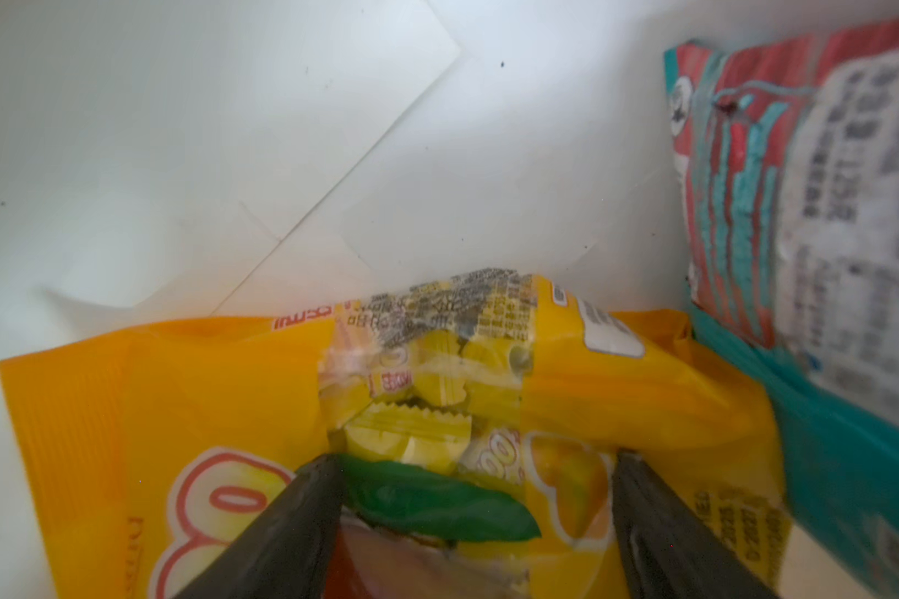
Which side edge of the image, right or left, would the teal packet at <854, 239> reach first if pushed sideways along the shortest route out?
Right.
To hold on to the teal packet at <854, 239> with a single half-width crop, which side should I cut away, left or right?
Left.
